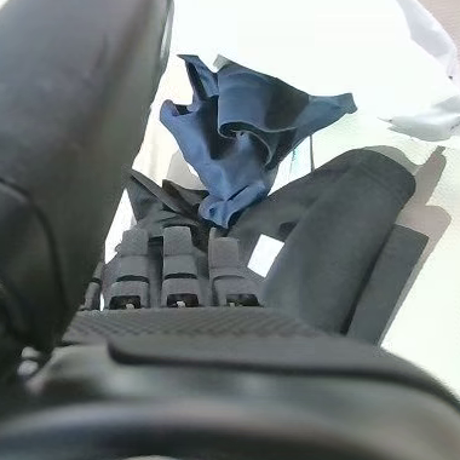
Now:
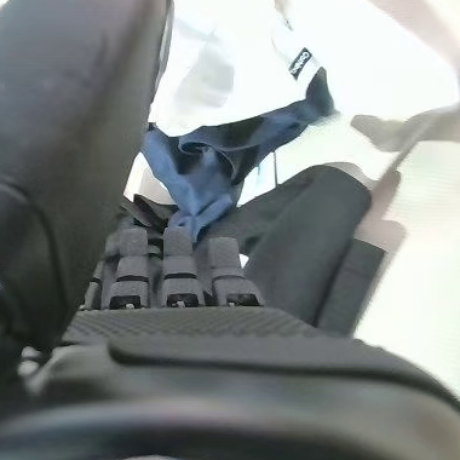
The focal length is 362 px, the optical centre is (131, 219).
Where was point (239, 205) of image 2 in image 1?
[272, 191]
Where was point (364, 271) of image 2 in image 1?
[406, 258]
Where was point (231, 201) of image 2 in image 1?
[264, 187]
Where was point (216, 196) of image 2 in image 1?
[248, 182]
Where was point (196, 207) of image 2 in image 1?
[228, 192]
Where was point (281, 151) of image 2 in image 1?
[319, 135]
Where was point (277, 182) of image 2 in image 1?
[313, 167]
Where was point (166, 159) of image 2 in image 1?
[199, 143]
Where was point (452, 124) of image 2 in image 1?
out of view
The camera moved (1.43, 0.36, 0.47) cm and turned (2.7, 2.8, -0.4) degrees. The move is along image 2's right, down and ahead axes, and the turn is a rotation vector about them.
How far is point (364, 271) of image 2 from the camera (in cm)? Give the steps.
In image 1: (406, 258)
Lens distortion: small
Corrected for the turn = (406, 258) rotated by (-2.7, -2.8, 0.4) degrees = (380, 276)
Disparity in x = 380 - 364 = 16 px
Pixels from centre = 380 - 131 = 249 px
Depth = (focal length * move right - pixels from centre * move ahead) / disparity = (362 * 1.43 - 249 * 0.47) / 16 = (517.66 - 117.03) / 16 = 400.63 / 16 = 25.0 cm
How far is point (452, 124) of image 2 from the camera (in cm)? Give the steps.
In image 1: out of view, so can't triangulate
Estimated depth ~ 27.8 cm
